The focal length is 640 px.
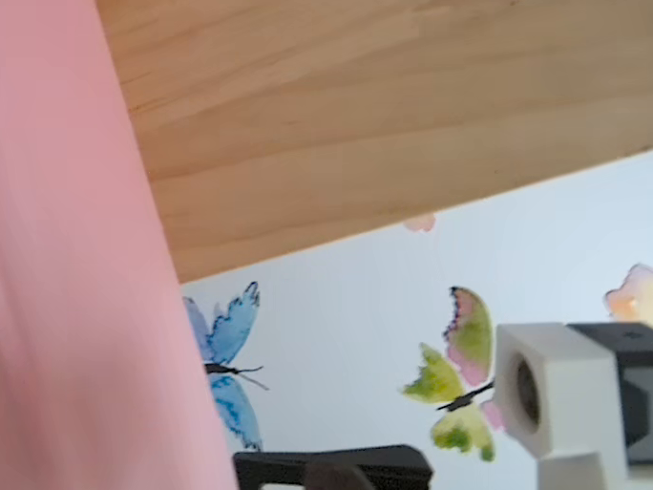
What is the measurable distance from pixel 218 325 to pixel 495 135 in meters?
0.469

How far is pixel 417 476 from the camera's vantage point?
0.920ft

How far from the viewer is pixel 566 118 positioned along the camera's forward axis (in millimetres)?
162

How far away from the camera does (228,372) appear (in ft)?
1.994

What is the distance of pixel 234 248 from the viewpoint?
0.163 m

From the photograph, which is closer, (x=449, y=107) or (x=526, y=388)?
(x=449, y=107)

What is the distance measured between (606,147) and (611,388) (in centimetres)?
6.6

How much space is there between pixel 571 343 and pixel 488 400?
16.24 inches

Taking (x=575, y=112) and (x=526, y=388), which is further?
(x=526, y=388)

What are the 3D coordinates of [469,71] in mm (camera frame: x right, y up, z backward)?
(31, 38, -158)

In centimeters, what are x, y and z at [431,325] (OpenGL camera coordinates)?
(7.8, -5.8, -60.4)

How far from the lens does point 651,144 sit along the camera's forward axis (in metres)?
0.163

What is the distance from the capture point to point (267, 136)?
0.521 ft

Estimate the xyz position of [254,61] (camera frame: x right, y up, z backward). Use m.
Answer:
(-0.017, 0.042, -0.155)

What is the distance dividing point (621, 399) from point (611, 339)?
0.021 metres

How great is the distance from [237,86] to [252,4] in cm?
1.9

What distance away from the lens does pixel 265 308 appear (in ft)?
1.965

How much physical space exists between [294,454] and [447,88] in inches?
7.67

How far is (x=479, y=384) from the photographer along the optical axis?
613 mm

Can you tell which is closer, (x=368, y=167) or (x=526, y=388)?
(x=368, y=167)

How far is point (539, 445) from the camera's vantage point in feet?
0.704
